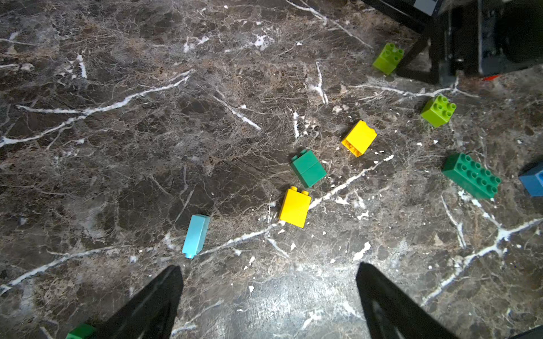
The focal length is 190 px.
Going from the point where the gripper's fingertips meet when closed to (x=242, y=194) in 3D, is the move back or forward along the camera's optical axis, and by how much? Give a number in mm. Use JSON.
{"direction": "forward", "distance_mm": 162}

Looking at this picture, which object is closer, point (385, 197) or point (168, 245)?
point (168, 245)

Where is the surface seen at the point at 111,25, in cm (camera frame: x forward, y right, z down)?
(29.5, -24.1, -20.3)

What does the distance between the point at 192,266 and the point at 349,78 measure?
1.128 feet

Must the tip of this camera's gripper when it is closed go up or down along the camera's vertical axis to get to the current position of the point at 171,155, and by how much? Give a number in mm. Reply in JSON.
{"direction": "up", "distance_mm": 62}

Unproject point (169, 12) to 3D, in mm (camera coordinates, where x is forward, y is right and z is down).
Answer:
(309, -157, -231)

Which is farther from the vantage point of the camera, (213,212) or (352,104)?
(352,104)

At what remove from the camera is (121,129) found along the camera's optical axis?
0.860ft

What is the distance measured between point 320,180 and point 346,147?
62 millimetres

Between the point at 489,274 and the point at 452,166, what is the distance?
0.476ft

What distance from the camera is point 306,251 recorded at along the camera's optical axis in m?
0.248

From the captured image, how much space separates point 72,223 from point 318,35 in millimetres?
434

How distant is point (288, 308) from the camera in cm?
23.2

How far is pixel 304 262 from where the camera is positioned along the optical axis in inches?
9.65

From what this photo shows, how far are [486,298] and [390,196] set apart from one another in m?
0.171

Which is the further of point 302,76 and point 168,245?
point 302,76

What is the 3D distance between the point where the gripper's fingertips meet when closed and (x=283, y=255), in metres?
0.163

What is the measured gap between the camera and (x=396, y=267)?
253 millimetres

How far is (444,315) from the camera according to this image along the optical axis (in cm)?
24.6

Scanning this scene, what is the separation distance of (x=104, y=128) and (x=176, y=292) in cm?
26.8

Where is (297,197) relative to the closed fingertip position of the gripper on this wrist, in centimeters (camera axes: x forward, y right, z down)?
(15.1, 3.9, -1.1)

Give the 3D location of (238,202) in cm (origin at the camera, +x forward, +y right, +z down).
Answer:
(25.4, -3.8, 4.8)

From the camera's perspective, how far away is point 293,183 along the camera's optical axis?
0.266 m

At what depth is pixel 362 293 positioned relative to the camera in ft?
0.300

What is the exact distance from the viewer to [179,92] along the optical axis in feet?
0.920
